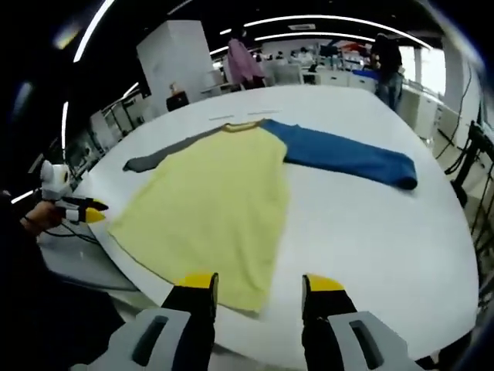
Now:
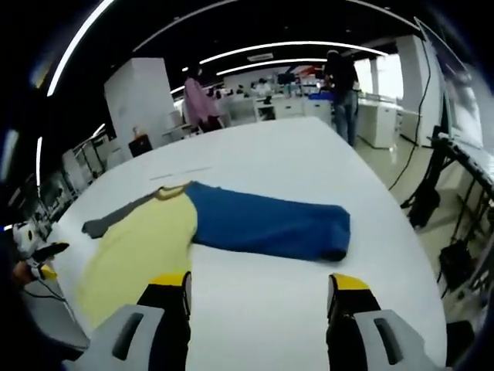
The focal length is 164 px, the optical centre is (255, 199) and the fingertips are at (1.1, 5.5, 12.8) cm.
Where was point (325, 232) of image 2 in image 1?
[397, 168]
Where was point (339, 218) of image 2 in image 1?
[406, 161]
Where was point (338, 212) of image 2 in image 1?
[405, 157]
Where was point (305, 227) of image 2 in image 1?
[381, 163]
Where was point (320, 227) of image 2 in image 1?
[393, 165]
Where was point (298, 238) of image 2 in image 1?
[377, 169]
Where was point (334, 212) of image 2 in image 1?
[402, 157]
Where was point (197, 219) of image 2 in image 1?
[284, 145]
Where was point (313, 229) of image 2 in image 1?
[388, 165]
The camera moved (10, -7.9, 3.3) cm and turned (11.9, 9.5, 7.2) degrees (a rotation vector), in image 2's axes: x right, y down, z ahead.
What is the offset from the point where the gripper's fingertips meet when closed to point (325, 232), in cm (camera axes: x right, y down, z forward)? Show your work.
In image 1: (397, 168)
Lens distortion: too large to triangulate
Depth by eye ≈ 20.6 cm
Right of the camera ≈ 9.5 cm
Down from the camera ≈ 4.5 cm
Offset = (right, down, depth) - fingertips = (9.5, 4.5, 20.6) - (1.1, 5.5, 12.8) = (8.4, -1.0, 7.8) cm
Would the fingertips close on that exact spot? no
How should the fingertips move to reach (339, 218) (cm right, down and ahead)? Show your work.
In image 1: (406, 161)
Lens distortion: too large to triangulate
Depth by eye ≈ 21.3 cm
Right of the camera ≈ 12.0 cm
Down from the camera ≈ 2.7 cm
Offset = (right, down, depth) - fingertips = (12.0, 2.7, 21.3) - (1.1, 5.5, 12.8) = (10.9, -2.8, 8.5) cm
Would the fingertips close on that exact spot? no
